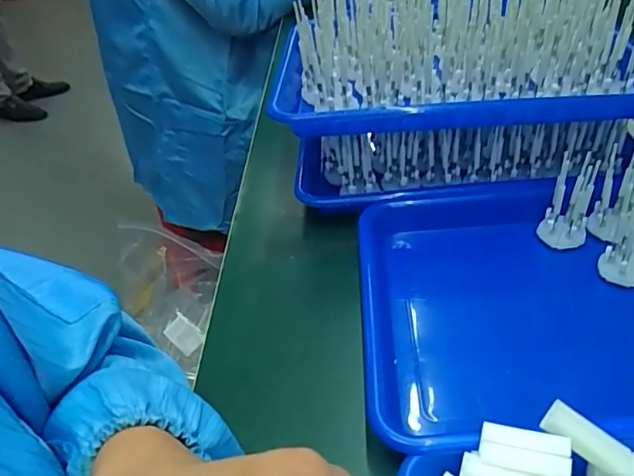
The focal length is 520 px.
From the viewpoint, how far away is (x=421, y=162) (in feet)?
1.76

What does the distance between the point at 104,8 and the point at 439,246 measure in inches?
39.55

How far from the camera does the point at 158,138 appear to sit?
1270mm

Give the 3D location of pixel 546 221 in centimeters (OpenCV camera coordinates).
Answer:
(19.6, -1.3, 43.0)

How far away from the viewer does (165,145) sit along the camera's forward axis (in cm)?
127.1

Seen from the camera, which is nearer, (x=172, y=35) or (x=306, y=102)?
(x=306, y=102)

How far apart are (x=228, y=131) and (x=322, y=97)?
72.6 centimetres

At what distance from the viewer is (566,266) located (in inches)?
16.38

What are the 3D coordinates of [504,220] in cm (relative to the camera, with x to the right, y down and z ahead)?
(16.8, -1.4, 45.3)

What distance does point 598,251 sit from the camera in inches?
16.11

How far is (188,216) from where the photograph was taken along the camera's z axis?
1353 mm

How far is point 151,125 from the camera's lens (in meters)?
1.26

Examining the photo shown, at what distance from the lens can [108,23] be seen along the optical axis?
118.6 centimetres

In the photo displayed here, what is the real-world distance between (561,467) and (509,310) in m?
0.20

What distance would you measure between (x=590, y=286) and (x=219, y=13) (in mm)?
855

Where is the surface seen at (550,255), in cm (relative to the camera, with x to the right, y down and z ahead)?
(20.0, 1.5, 42.6)

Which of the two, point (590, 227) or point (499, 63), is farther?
point (499, 63)

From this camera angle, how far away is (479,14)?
567 millimetres

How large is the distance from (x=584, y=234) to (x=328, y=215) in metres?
0.23

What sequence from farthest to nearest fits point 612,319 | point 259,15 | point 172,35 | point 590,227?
point 172,35 > point 259,15 > point 590,227 > point 612,319

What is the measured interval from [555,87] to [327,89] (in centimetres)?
19.3

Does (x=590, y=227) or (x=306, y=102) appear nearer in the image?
(x=590, y=227)

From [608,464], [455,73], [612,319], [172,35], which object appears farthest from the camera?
[172,35]
